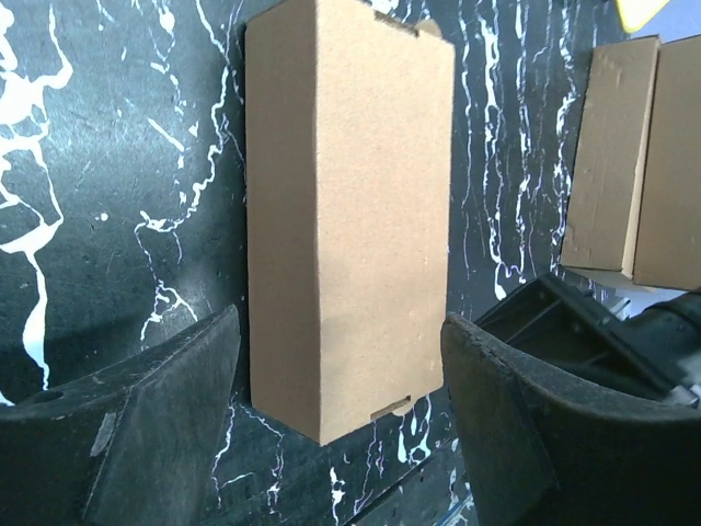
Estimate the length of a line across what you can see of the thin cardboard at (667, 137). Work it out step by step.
True span ≈ 25.8 cm
Edges: (667, 44), (667, 287)
Span in pixels = 287 - 44 = 243 px
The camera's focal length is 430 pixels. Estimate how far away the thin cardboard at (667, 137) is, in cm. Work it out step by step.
Distance from the camera = focal length · true span / span in pixels = 430 · 25.8 / 243 = 45.7 cm
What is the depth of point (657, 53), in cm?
45.6
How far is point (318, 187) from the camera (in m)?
0.164
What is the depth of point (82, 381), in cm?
8.3
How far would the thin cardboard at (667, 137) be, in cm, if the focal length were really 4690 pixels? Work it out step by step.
Distance from the camera = focal length · true span / span in pixels = 4690 · 25.8 / 243 = 498.0 cm
